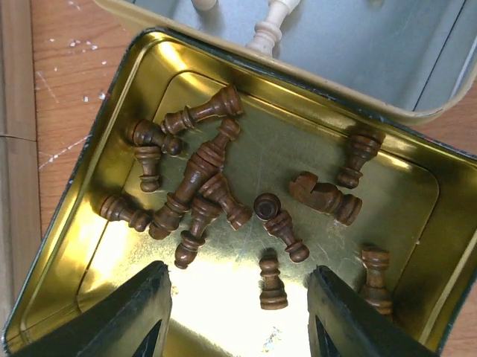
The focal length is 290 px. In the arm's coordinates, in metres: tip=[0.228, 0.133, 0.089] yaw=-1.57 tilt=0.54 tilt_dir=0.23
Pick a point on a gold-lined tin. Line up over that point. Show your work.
Gold-lined tin: at (416, 190)
Going straight down, the gripper lands at: (261, 237)
Gap right in the image ~ 0.086 m
Gap up in the image ~ 0.027 m
Image right, in the arm's axes = (cos(yaw), sin(yaw)) = (cos(-1.57), sin(-1.57)) = (0.001, -1.000)
Image up, in the arm's axes = (-sin(yaw), cos(yaw)) = (1.000, 0.001)
Move = gap right * image right + gap up * image up = 0.086 * (0.001, -1.000) + 0.027 * (1.000, 0.001) = (0.027, -0.086) m
New position = tip + move = (0.228, 0.133) + (0.027, -0.086) = (0.255, 0.047) m
Length of the move = sqrt(0.027**2 + (-0.086)**2) = 0.090 m
Lined up already (within 0.02 m)? 0.090 >= 0.02, so no
